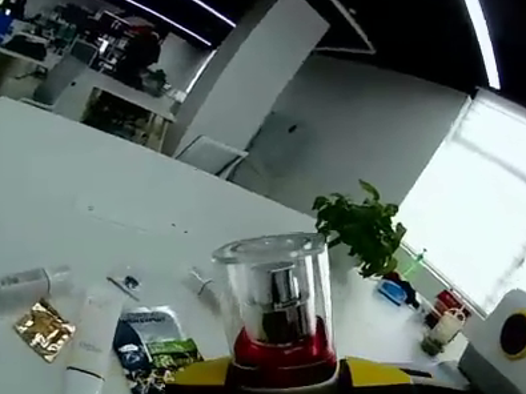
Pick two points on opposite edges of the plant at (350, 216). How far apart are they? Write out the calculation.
Physical size ≈ 33.9 cm
Endpoints: (326, 196), (394, 253)
Apparent size = √((394 - 326)² + (253 - 196)²) = 89 px
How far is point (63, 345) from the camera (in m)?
0.216
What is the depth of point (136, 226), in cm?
51.5
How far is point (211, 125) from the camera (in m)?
2.717
